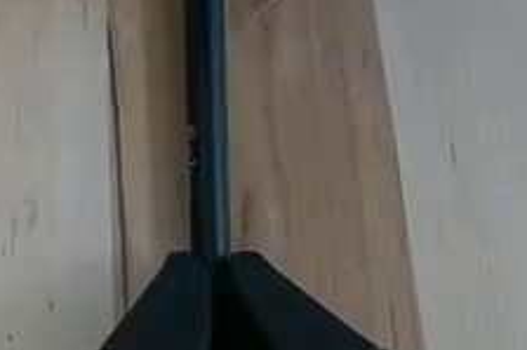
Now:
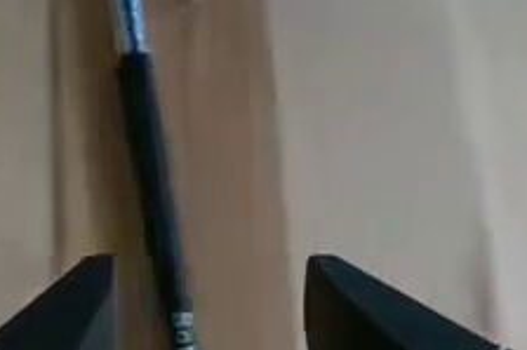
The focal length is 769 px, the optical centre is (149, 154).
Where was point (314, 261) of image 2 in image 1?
on the gripper
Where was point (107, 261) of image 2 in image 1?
on the gripper
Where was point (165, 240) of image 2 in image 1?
moved
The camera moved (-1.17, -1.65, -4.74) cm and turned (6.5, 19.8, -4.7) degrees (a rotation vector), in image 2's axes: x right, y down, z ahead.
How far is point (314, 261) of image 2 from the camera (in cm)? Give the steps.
Same point in image 1: it moves with the camera, so can't triangulate
Depth ≈ 10.5 cm
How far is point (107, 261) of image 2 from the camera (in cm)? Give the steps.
Same point in image 1: it moves with the camera, so can't triangulate
Depth ≈ 10.2 cm
